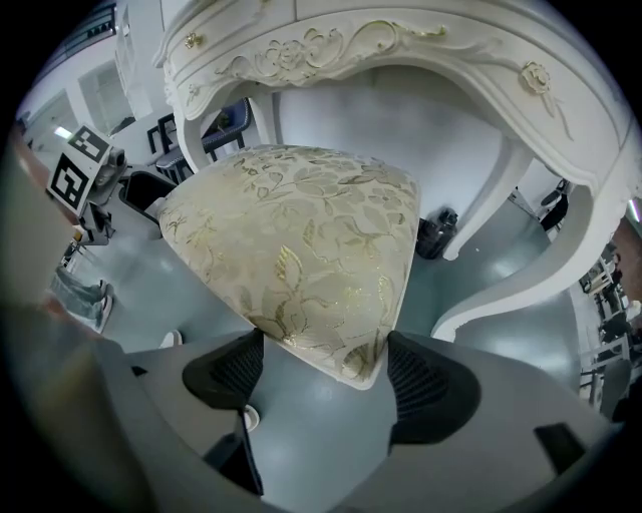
1. Locate a stool and estimate the distance from the camera (inches).
(x=300, y=240), 3.8 in
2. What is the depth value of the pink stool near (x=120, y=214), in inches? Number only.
can't see any pink stool
